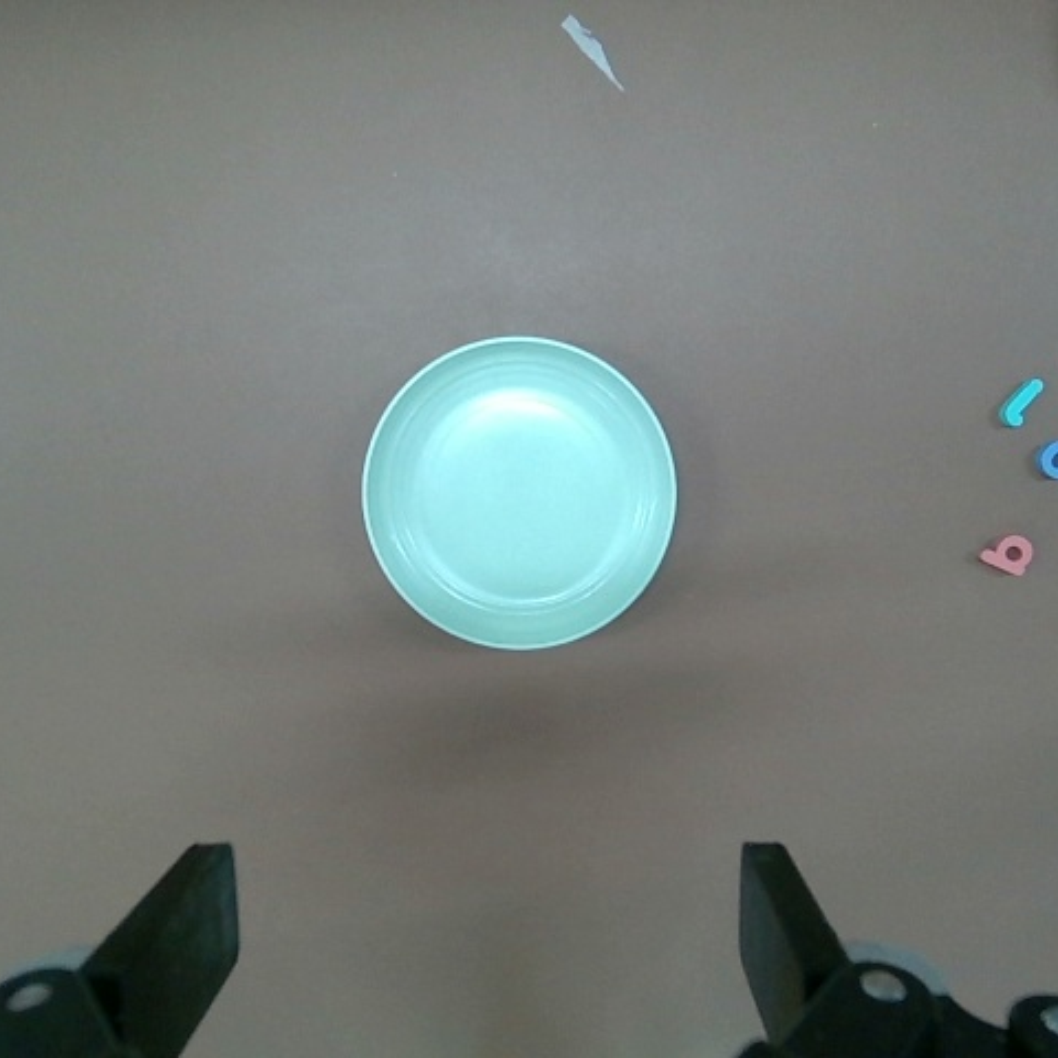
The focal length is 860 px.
(1) How much is the width of the green plate at (519, 494)? In cm, please.
Solution: I'd say 19.9 centimetres.
(2) depth from camera for the green plate at (519, 494)
In cm, please.
Solution: Looks like 56.0 centimetres.
